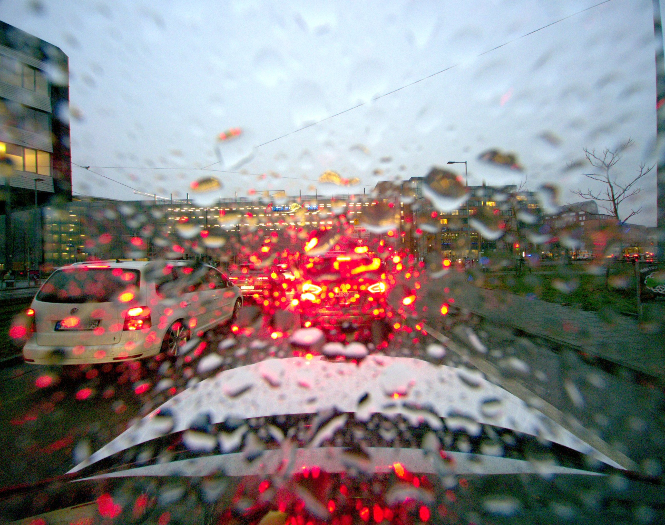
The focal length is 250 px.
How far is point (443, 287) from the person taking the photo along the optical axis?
39.2 ft

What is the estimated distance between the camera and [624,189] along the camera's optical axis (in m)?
8.18

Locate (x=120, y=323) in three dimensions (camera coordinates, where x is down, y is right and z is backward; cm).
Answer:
(83, -294, -338)

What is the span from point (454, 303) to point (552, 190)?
10.9 meters

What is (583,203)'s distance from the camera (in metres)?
8.79

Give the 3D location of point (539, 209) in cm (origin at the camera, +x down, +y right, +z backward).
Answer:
(-283, 1137, -1396)

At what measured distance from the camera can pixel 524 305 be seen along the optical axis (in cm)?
719

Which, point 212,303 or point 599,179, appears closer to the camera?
point 212,303

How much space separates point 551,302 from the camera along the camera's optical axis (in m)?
7.27

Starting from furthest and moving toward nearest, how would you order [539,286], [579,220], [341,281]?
[579,220] > [539,286] > [341,281]

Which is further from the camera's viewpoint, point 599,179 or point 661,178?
point 599,179

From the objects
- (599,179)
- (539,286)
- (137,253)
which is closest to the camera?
(137,253)

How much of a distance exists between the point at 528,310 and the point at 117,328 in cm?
864

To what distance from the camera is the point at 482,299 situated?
27.8ft

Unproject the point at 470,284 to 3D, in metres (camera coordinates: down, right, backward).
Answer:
(1.17, 6.62, -12.38)

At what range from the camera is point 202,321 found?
484cm

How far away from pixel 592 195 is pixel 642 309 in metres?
4.94

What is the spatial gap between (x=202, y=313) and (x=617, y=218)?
12751 millimetres

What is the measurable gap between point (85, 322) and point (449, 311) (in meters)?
8.10

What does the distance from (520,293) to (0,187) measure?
124 feet

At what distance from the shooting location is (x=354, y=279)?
484 centimetres

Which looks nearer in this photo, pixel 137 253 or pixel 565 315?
pixel 137 253

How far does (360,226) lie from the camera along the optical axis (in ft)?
89.3
